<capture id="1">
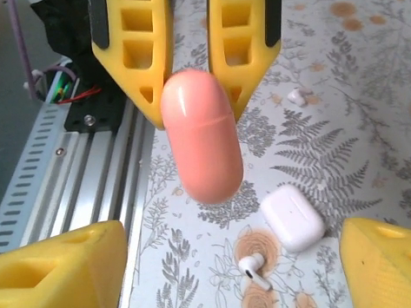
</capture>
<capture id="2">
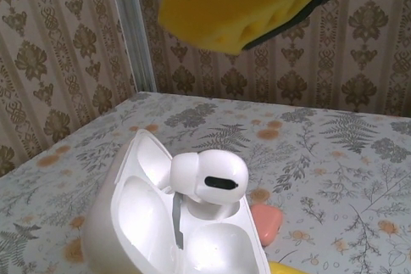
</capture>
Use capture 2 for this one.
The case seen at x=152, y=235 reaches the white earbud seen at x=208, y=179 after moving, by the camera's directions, 1.1 cm right, 1.0 cm up and 2.1 cm forward.
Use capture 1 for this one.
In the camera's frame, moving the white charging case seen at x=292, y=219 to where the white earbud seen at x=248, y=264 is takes 4.1 cm left, 3.3 cm down and 1.7 cm back.
